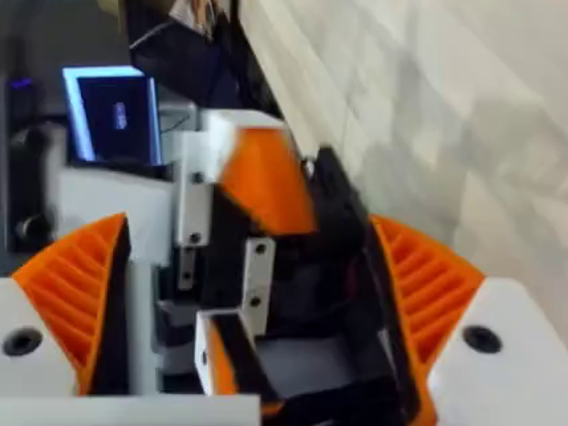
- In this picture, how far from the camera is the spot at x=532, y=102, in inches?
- Relative to the camera, the spot at x=532, y=102 sits at a depth of 11.3 inches.
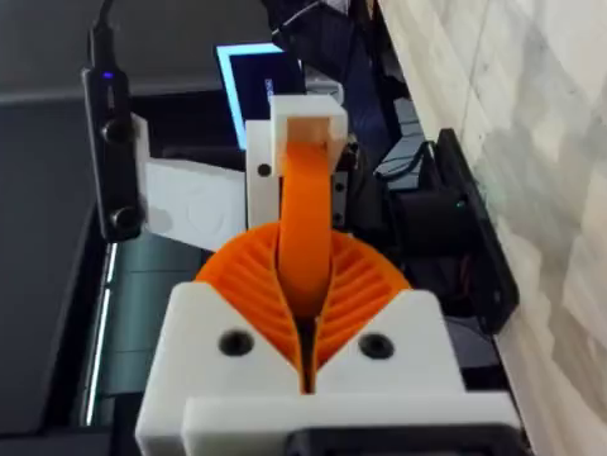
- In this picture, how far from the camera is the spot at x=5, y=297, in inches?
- Relative to the camera, the spot at x=5, y=297 sits at a depth of 112.0 inches.
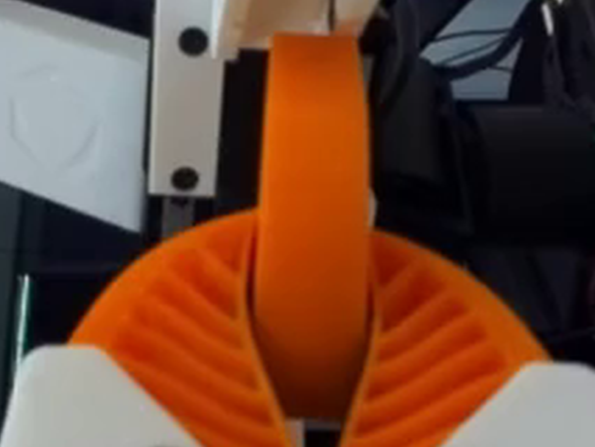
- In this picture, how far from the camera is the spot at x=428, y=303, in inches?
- Relative to the camera, the spot at x=428, y=303 sits at a depth of 5.8 inches.
